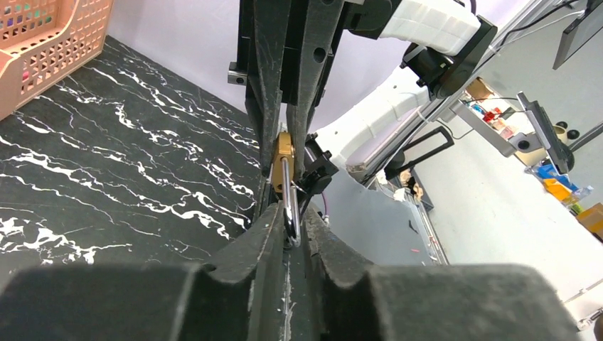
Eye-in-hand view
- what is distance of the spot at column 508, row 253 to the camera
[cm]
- It's 219.0 centimeters away.
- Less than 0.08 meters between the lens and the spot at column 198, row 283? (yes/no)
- Yes
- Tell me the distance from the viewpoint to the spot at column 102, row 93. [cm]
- Looks like 53.7 centimeters.
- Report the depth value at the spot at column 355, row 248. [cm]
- About 65.9 centimeters from the camera.
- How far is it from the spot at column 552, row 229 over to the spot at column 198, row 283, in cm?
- Somewhere around 267.9 centimeters.
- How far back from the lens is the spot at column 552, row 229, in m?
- Estimated at 2.044 meters.
